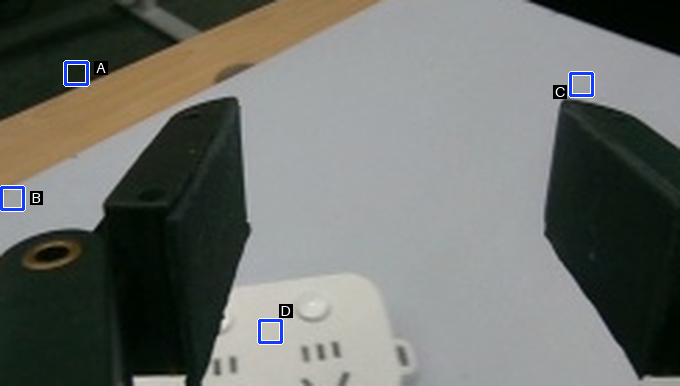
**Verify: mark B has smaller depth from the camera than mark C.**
yes

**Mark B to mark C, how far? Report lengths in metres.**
0.399 m

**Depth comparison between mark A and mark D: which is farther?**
mark A

